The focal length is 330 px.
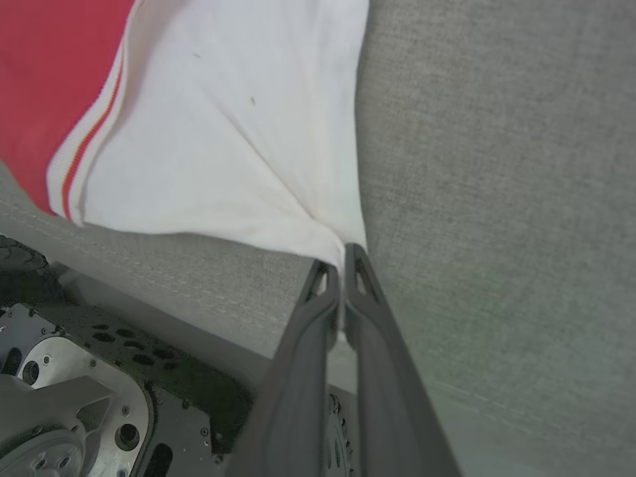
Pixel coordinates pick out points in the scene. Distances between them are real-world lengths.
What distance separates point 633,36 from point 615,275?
8.6 cm

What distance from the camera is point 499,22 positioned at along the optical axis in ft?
0.36

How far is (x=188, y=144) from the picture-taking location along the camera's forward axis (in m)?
0.14

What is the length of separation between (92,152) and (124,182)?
0.02 meters

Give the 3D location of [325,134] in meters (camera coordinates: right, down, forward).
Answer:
(0.003, -0.039, 0.120)

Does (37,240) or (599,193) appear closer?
(599,193)

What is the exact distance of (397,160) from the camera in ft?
0.39

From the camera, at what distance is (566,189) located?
105 mm

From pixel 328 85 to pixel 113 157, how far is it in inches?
4.15

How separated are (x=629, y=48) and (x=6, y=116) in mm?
277

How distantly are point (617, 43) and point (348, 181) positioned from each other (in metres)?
0.11

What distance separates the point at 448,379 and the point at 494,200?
72mm

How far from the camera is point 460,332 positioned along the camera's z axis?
125 millimetres

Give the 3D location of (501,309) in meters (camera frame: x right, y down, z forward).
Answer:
(0.071, 0.027, 0.120)

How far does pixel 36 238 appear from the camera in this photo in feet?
0.64

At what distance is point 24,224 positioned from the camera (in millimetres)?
194

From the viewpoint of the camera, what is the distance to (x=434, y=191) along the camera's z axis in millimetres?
116

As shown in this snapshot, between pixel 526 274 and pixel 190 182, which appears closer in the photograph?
pixel 526 274

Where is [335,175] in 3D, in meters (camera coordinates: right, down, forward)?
(0.007, -0.024, 0.120)

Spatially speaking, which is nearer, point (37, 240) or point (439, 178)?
point (439, 178)

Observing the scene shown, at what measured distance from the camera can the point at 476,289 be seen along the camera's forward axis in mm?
121

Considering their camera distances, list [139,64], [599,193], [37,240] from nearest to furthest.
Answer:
1. [599,193]
2. [139,64]
3. [37,240]

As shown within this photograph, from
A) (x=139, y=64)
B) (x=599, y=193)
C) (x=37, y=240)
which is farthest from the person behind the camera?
(x=37, y=240)
